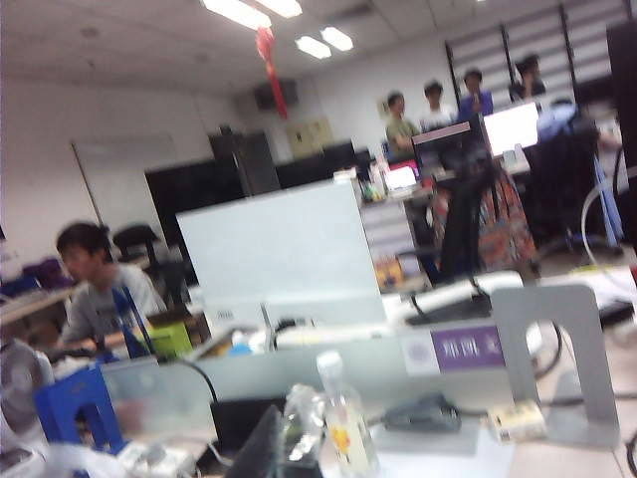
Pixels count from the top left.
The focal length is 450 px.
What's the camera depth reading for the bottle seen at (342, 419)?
72 cm.
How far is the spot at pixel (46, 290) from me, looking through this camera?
386 cm.
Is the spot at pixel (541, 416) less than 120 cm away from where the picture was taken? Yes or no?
Yes.
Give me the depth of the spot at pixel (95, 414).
104 cm.
